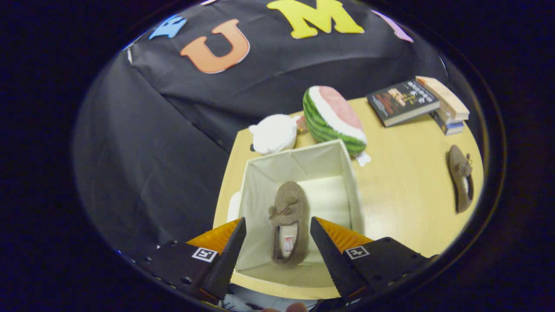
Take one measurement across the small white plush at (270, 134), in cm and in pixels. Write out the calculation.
Physical size ≈ 14.8 cm
Edge pixels: (253, 139), (297, 128)
Size in the image = √((297 - 253)² + (139 - 128)²) = 45 px
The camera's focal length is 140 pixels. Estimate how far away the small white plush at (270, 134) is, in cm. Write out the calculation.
Distance = focal length · physical size / size in the image = 140 · 14.8 / 45 = 46.0 cm
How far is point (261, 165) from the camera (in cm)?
31.5
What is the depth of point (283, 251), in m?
0.271
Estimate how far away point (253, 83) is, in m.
0.563
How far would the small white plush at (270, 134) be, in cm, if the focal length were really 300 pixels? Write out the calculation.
Distance = focal length · physical size / size in the image = 300 · 14.8 / 45 = 98.7 cm
